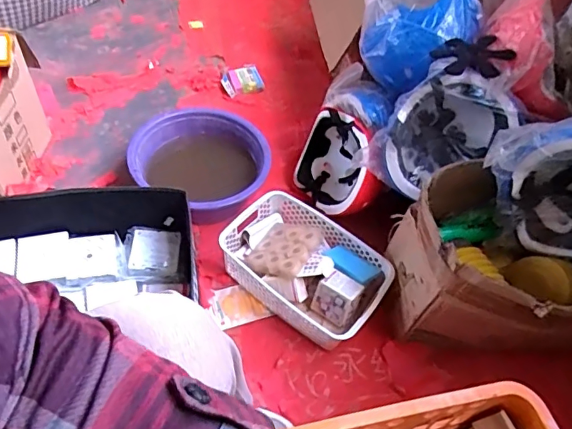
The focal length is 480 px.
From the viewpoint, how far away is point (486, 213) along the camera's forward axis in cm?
86.5

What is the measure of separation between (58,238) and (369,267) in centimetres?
57.9

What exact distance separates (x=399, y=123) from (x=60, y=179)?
0.763m

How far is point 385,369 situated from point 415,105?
47.5 centimetres

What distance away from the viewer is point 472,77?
2.670 ft

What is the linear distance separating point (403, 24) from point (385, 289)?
0.477m

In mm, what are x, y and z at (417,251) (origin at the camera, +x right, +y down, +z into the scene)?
(219, 62, 817)

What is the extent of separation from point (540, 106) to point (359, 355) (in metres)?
0.521

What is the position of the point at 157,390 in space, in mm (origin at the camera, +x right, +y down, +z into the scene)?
(-77, 106, 284)

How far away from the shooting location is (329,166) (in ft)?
3.590

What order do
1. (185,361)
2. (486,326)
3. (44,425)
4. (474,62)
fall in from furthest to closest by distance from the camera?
1. (474,62)
2. (486,326)
3. (185,361)
4. (44,425)

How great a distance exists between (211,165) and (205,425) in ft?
2.842

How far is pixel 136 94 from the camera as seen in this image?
4.256ft

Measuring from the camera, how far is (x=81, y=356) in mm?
278

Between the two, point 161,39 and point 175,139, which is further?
point 161,39

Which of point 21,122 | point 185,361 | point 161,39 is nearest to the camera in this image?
point 185,361

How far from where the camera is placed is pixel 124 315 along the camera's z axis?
35.7 centimetres

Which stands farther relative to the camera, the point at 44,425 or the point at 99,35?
the point at 99,35

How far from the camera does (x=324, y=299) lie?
84.7 cm

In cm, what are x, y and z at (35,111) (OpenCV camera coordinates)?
(-58.8, -24.3, 109.1)

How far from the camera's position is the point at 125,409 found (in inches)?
10.58

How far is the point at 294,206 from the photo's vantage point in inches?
38.41

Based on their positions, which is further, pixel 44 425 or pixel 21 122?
pixel 21 122
